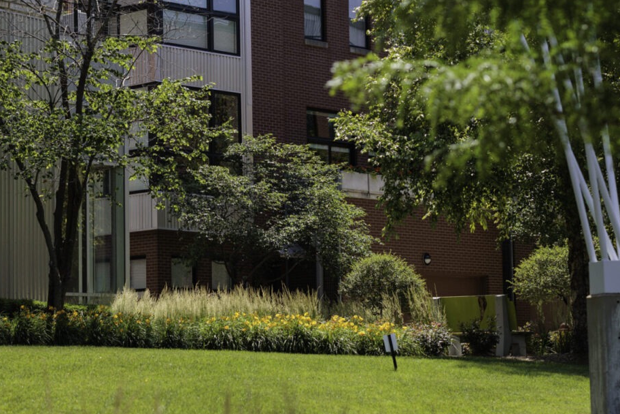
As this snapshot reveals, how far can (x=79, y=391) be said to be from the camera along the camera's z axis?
39.9 feet

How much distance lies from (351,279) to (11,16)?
9222 millimetres

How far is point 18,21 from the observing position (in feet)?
77.5

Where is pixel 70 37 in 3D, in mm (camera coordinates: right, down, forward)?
(-4415, -3124, 22386)

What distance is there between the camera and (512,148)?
505 cm

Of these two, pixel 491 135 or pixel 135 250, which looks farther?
pixel 135 250

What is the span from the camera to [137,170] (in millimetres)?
21310

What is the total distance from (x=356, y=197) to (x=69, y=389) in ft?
70.1

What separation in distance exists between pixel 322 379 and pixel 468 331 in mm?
9984

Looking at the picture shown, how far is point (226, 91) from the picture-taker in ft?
104

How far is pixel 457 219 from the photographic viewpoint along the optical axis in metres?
22.0

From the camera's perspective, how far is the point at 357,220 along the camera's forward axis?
3152 centimetres

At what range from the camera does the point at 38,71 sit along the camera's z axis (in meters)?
23.2

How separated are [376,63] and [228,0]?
26.8 metres

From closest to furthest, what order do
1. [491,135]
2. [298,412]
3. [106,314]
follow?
[491,135] → [298,412] → [106,314]

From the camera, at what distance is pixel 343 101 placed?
34.2 metres

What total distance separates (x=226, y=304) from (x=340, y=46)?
14817mm

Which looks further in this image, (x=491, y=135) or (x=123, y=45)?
(x=123, y=45)

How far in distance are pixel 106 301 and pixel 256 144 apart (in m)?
6.50

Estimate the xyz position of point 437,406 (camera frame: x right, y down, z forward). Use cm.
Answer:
(130, 204, 1273)

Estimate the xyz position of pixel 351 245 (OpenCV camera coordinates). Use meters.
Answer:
(0.96, 0.90, 28.93)

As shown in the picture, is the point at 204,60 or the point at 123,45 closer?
the point at 123,45

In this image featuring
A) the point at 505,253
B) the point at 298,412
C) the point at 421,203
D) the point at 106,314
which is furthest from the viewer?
the point at 505,253
